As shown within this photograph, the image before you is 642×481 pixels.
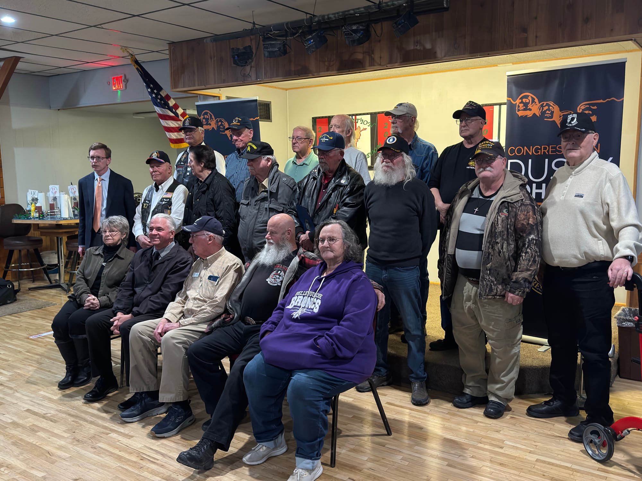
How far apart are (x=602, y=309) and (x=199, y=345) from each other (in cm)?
230

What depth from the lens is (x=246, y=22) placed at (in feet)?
18.1

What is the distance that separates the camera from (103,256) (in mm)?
4035

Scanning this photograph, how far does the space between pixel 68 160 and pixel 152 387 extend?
6830 mm

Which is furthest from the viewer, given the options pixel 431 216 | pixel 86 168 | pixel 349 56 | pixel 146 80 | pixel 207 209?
pixel 86 168

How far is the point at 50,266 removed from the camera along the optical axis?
8070mm

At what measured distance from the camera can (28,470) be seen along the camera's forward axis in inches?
112

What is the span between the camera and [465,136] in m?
3.54

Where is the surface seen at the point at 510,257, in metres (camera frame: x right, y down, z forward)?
(1.12, 0.10, 3.10)

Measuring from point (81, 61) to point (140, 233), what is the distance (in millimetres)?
4396

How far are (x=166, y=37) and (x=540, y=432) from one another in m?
5.57

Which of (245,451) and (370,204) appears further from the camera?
(370,204)

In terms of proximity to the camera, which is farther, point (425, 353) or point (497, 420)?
point (425, 353)

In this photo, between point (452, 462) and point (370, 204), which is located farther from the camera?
point (370, 204)

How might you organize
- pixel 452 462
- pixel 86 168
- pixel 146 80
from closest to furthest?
1. pixel 452 462
2. pixel 146 80
3. pixel 86 168

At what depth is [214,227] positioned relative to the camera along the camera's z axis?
336 centimetres

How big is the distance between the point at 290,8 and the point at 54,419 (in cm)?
401

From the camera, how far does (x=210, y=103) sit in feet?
20.8

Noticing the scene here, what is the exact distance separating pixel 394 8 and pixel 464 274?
2589 mm

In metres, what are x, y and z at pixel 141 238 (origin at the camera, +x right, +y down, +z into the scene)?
(-1.42, -0.02, 4.15)

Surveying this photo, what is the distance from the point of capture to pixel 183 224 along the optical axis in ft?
14.0

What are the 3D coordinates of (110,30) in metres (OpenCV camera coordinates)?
(-2.33, -2.33, 5.82)

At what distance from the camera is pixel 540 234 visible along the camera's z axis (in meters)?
3.04
